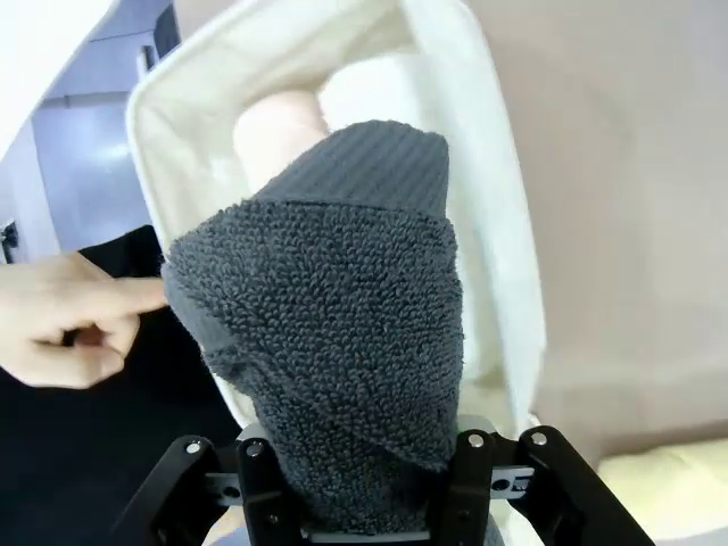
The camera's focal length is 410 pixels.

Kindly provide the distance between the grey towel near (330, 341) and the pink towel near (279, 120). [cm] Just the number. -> 21.7
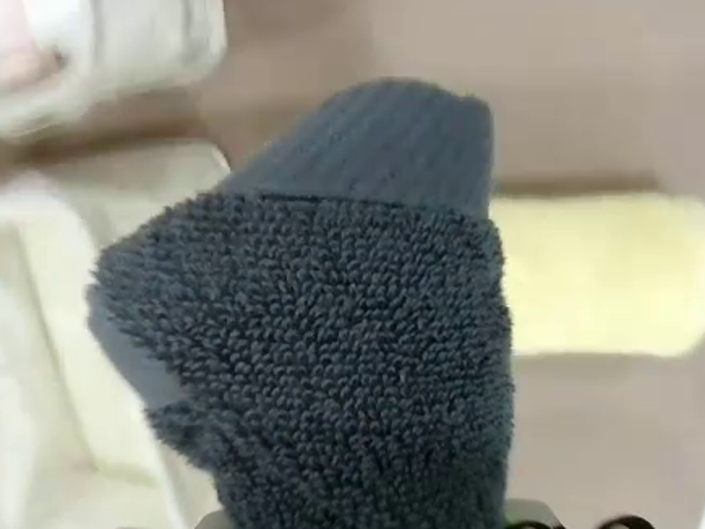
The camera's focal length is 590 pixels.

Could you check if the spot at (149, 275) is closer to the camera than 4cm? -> No
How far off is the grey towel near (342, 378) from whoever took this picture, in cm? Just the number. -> 8.8
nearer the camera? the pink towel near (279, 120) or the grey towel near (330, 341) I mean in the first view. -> grey towel
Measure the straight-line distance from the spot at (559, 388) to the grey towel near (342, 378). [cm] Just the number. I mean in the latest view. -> 28.7
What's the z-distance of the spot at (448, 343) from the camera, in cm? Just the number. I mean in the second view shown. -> 9.0
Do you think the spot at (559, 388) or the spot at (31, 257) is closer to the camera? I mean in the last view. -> spot at (559, 388)
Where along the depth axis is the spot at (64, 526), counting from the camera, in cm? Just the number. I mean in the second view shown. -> 39.3
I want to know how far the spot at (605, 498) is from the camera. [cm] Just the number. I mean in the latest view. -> 35.3
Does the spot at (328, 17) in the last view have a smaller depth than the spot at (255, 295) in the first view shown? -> No
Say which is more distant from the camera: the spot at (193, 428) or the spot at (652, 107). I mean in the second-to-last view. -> spot at (193, 428)
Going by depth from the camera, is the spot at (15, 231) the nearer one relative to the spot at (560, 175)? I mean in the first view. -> No
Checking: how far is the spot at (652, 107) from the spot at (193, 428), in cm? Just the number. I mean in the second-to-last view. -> 50.2
